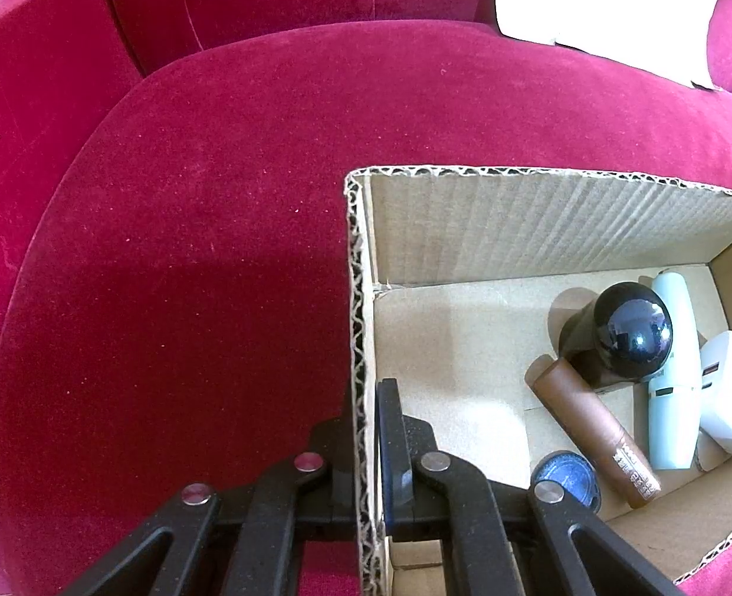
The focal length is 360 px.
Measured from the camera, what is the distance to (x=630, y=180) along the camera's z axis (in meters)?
0.114

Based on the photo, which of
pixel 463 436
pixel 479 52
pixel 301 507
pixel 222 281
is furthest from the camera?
pixel 479 52

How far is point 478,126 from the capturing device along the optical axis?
24.5 centimetres

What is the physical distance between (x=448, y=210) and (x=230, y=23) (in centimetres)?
45.5

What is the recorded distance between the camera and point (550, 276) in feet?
0.574

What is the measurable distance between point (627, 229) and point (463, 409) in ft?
0.384

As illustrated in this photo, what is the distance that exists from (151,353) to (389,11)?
0.454 metres

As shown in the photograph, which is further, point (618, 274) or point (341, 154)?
point (341, 154)

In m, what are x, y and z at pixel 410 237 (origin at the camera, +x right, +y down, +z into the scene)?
(0.018, -0.025, 0.147)

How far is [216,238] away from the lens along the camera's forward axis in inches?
8.98

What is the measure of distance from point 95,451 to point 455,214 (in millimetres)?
256

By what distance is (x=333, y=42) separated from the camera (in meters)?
0.310

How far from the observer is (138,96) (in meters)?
0.326

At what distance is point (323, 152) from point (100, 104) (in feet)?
1.258

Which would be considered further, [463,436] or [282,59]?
[282,59]

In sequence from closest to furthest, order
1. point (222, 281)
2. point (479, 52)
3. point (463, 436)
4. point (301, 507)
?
1. point (301, 507)
2. point (463, 436)
3. point (222, 281)
4. point (479, 52)

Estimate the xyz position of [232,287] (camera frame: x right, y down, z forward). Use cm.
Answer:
(-8.2, -0.6, 21.3)

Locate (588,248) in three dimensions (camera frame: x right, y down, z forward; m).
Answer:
(0.110, -0.023, 0.154)

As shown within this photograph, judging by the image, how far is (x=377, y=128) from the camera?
9.89 inches

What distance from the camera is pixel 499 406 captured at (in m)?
0.153

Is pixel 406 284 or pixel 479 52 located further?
pixel 479 52

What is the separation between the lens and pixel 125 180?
0.864ft
